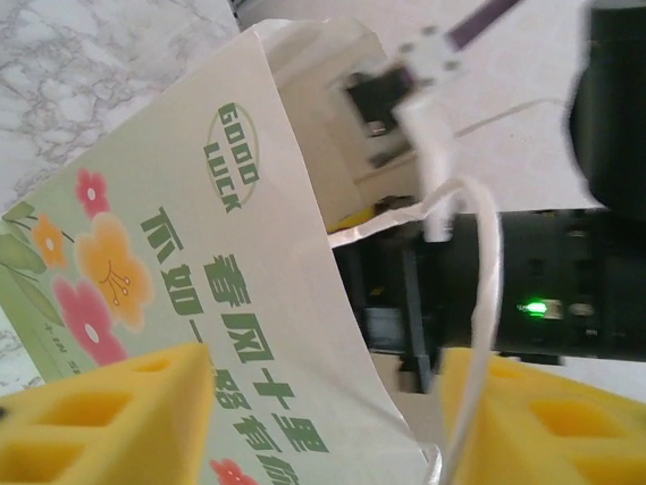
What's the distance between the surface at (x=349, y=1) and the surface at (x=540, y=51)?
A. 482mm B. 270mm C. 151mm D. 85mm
B.
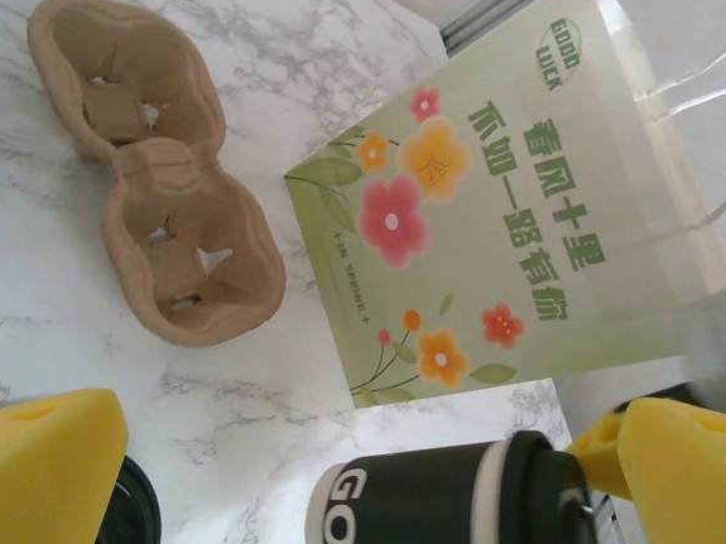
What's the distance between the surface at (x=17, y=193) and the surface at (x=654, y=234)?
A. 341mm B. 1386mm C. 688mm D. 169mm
A.
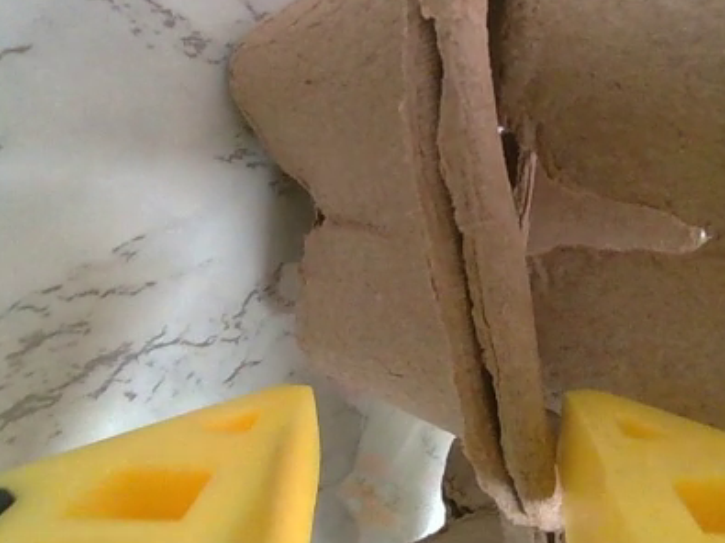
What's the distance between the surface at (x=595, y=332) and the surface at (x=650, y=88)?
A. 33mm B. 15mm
A.
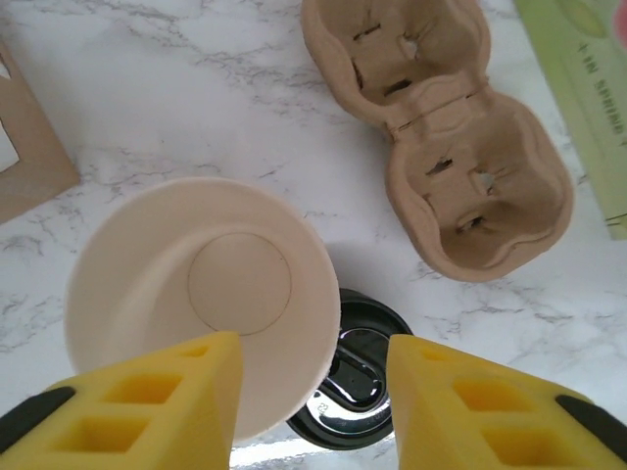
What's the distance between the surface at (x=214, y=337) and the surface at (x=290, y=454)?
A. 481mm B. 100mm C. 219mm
C.
